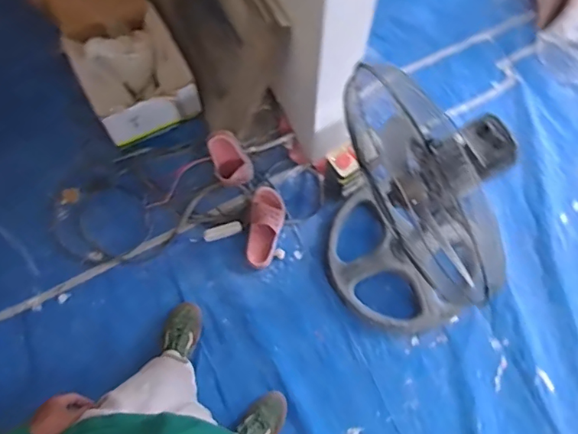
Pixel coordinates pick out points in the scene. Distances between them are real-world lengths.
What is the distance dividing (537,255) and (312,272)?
71.5 centimetres

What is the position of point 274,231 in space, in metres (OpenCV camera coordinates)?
(-0.044, 0.044, 1.588)

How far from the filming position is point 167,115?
1627mm

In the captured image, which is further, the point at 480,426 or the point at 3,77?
the point at 3,77

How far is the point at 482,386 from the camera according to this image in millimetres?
1505

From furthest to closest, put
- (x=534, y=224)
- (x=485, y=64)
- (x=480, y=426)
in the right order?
(x=485, y=64), (x=534, y=224), (x=480, y=426)

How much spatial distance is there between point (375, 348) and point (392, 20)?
3.874 ft

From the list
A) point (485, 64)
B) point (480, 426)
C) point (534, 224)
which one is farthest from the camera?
point (485, 64)

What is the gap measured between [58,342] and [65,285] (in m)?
0.174

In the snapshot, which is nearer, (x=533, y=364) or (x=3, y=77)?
(x=533, y=364)

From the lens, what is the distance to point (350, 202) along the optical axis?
5.307 ft

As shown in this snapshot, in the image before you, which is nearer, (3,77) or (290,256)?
(290,256)

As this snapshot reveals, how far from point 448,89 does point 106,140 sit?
1200 millimetres

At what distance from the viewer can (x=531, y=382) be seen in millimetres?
1493

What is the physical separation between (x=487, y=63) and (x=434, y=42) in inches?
7.95

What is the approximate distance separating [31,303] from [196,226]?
1.796ft

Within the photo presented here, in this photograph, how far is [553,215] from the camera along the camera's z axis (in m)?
1.608

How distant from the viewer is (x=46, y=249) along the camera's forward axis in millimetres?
1605

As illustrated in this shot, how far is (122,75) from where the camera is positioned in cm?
166.5

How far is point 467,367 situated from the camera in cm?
152.0

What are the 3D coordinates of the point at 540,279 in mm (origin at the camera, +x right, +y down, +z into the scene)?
(789, 195, 1593)

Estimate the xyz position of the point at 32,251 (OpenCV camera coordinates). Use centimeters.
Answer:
(-80.8, 10.7, 160.2)

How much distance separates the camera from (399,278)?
1536 mm
